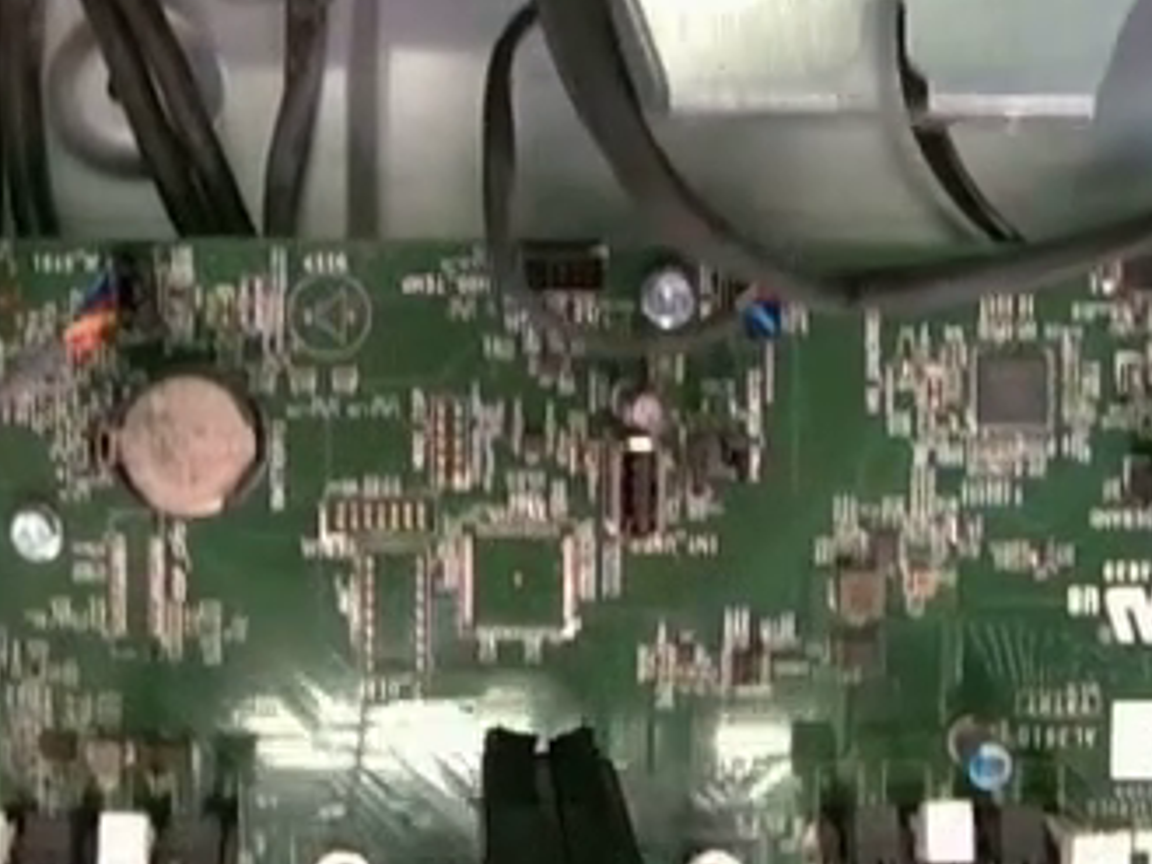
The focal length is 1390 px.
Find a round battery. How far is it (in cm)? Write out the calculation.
Location: (190, 442)
Edge pixels: (137, 494), (236, 395)
Size in pixels = sqrt((236 - 137)**2 + (494 - 395)**2) = 140 px
Real size ~ 2.1 cm
Distance from the camera = focal length * real size / size in pixels = 1390 * 2.1 / 140 = 20.9 cm
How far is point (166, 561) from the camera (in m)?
0.21
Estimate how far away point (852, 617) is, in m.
0.21
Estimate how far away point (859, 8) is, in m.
0.13
